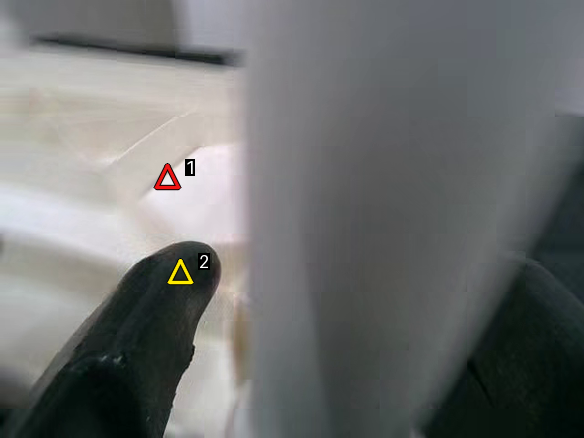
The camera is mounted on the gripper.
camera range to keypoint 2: 7.7 cm
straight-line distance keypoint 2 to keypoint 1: 15.4 cm
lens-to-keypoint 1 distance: 21.9 cm
